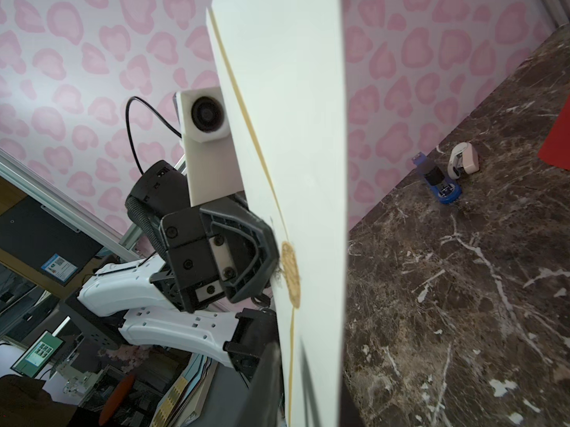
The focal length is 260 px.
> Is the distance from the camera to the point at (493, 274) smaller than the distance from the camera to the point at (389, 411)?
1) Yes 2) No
2)
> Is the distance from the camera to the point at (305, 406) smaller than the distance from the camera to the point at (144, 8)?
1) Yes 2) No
1)
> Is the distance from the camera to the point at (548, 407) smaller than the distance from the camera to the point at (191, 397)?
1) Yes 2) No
1)
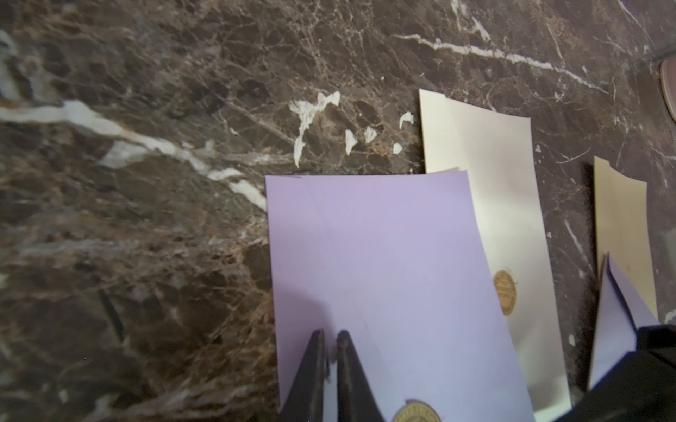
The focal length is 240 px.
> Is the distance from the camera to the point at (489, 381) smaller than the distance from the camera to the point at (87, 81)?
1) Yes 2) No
2)
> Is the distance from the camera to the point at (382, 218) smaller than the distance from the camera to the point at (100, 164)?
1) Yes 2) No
2)
